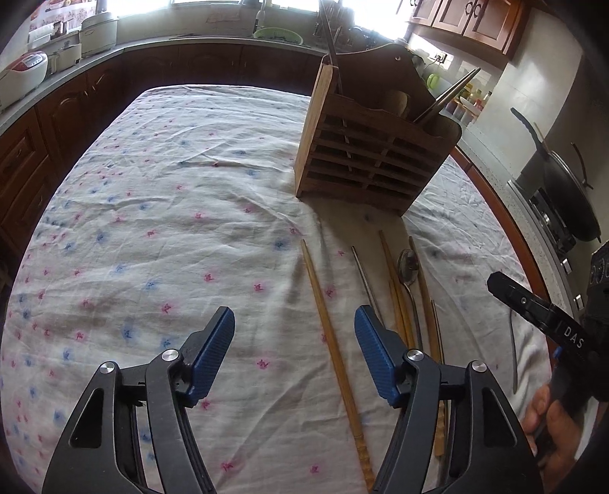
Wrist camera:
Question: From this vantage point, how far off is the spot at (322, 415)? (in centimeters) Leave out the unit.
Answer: 13

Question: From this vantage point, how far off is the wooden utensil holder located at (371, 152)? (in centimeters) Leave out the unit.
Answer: 20

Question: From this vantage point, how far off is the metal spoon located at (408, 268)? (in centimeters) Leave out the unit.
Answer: 21

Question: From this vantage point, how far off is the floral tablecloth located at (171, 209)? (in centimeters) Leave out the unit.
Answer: 20

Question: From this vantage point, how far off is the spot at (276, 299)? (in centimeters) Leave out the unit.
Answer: 17

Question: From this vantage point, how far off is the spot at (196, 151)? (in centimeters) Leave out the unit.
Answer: 25

